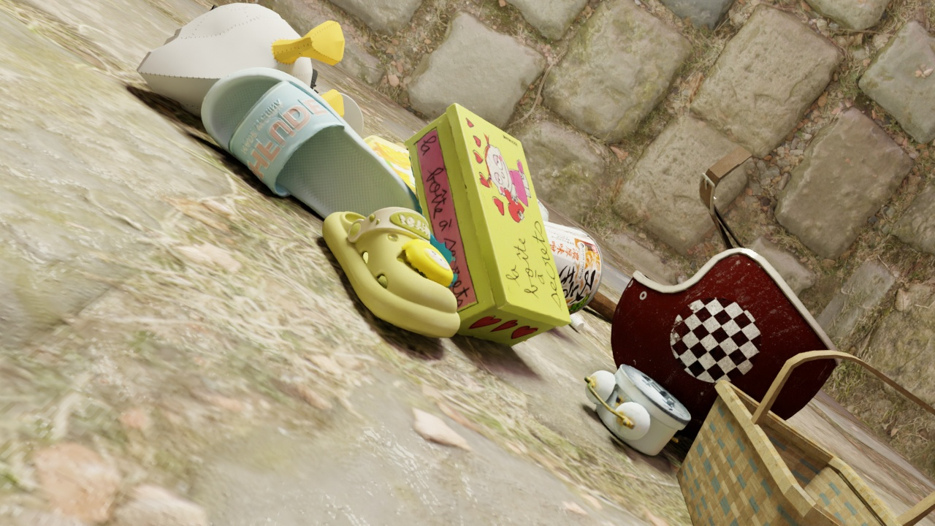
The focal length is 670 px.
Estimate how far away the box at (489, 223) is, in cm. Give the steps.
Endpoints: (452, 105), (518, 343)
Actual span ≈ 24.7 cm
Apparent span = sqrt((518 - 452)^2 + (343 - 105)^2) = 247 px
Depth = focal length * actual span / apparent span = 670 * 24.7 / 247 = 67.0 cm
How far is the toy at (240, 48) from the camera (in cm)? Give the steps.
Endpoints: (142, 76), (341, 27)
Actual span ≈ 23.7 cm
Apparent span = sqrt((341 - 142)^2 + (76 - 27)^2) = 205 px
Depth = focal length * actual span / apparent span = 670 * 23.7 / 205 = 77.5 cm
